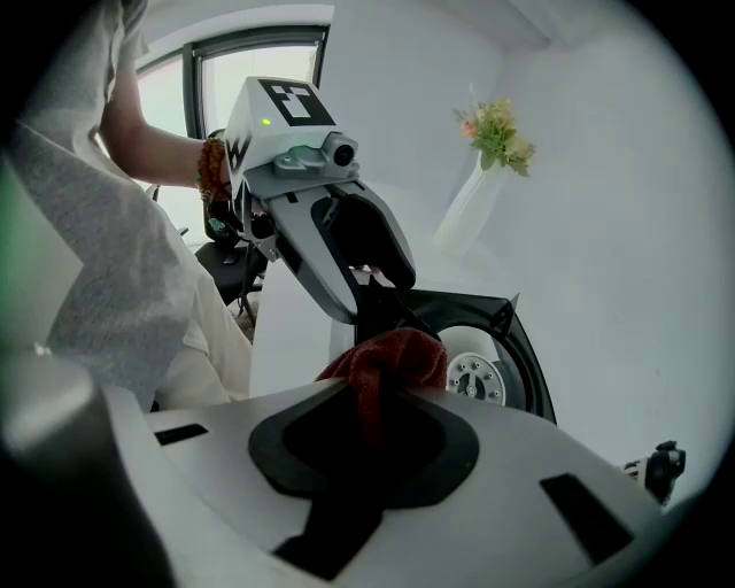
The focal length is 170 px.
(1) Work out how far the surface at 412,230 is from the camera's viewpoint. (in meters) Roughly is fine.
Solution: 0.44 meters
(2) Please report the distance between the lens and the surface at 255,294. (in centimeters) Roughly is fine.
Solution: 117 centimeters
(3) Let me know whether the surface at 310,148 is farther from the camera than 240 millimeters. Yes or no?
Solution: no
